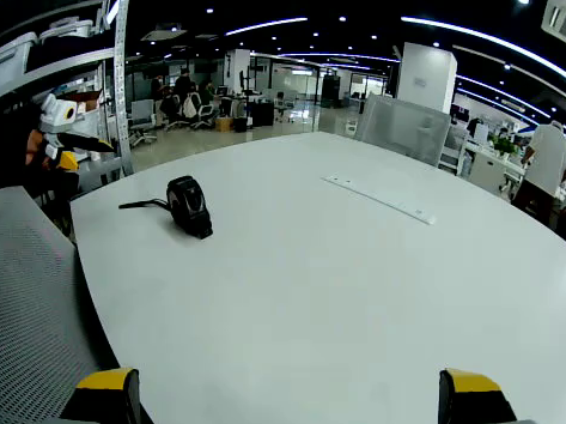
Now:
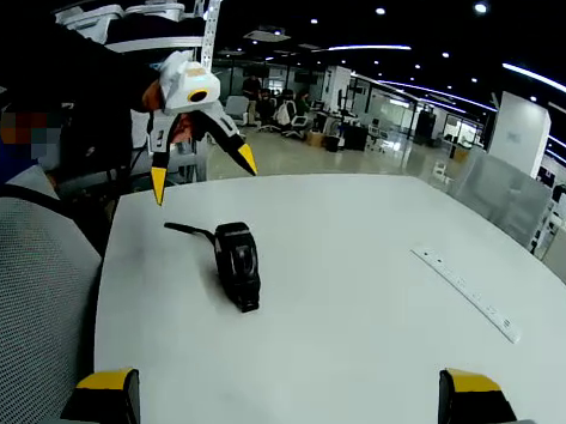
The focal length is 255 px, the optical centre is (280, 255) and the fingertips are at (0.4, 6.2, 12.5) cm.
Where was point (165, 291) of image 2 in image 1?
[134, 244]
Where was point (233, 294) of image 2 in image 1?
[190, 228]
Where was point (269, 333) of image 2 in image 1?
[225, 254]
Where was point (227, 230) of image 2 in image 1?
[178, 181]
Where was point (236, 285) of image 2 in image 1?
[192, 219]
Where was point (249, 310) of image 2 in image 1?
[206, 236]
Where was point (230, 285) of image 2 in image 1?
[186, 222]
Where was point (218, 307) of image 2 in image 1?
[179, 240]
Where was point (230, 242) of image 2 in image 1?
[181, 188]
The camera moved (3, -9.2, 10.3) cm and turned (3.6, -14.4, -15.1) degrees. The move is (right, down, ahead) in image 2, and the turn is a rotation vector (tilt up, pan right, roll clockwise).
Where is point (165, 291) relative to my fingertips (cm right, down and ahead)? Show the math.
In image 1: (134, 244)
Lens distortion: too large to triangulate
Depth by eye: about 33.2 cm
Right of the camera: about -16.2 cm
Down from the camera: about 5.1 cm
Offset = (right, down, depth) - fingertips = (-16.2, 5.1, 33.2) - (0.4, 6.2, 12.5) = (-16.6, -1.1, 20.7) cm
Would closing now pinch that exact spot? no
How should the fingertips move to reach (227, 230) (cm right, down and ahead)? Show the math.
In image 1: (178, 181)
Lens distortion: too large to triangulate
Depth by eye: about 31.9 cm
Right of the camera = (x - centre x) * depth / focal length = (227 - 280) * 31.9 / 255 = -6.6 cm
Down from the camera = (y - centre y) * depth / focal length = (230 - 255) * 31.9 / 255 = -3.1 cm
Offset = (right, down, depth) - fingertips = (-6.6, -3.1, 31.9) - (0.4, 6.2, 12.5) = (-7.0, -9.3, 19.4) cm
Would closing now pinch that exact spot? no
